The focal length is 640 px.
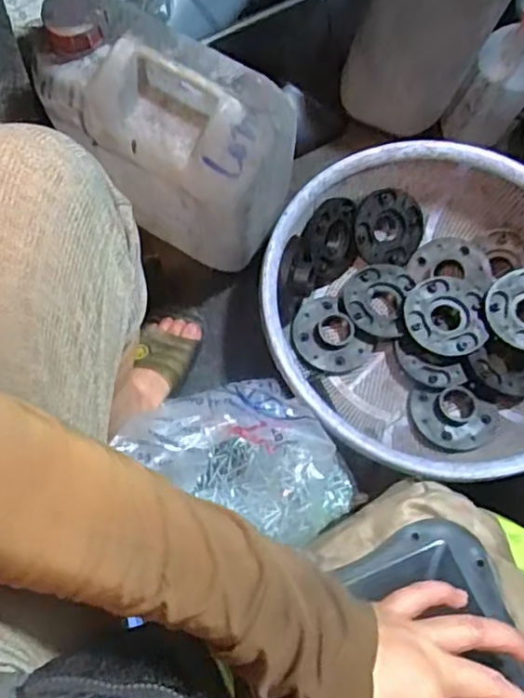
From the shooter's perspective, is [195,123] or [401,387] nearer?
[195,123]

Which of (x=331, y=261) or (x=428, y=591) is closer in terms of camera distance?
(x=428, y=591)

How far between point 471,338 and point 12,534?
612 millimetres

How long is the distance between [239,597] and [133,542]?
5.4 centimetres

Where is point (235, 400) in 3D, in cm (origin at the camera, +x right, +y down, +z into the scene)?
(-2.5, 4.5, 57.2)

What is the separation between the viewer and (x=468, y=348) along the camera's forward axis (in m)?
0.762

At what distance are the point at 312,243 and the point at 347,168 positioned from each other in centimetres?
9.6

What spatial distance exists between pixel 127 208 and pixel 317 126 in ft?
1.805

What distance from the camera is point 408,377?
780 mm

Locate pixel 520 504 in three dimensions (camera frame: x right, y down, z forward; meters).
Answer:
(0.251, 0.152, 0.668)

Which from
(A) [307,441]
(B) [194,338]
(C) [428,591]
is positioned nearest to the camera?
(C) [428,591]

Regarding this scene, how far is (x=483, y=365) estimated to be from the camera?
2.505 ft

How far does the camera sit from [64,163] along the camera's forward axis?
334mm

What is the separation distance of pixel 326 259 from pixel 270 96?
0.303m

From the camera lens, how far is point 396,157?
0.761 meters

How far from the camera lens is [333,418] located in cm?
66.4

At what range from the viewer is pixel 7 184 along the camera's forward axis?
0.315m

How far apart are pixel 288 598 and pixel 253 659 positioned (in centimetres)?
3.2

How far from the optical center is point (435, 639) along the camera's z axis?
0.354 meters

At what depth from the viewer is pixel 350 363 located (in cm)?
78.0

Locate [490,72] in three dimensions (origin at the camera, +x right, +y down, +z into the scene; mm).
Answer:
(260, -321, 762)

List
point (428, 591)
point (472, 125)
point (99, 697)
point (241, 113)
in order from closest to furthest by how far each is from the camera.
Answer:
1. point (99, 697)
2. point (428, 591)
3. point (241, 113)
4. point (472, 125)

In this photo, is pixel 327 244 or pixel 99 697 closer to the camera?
pixel 99 697
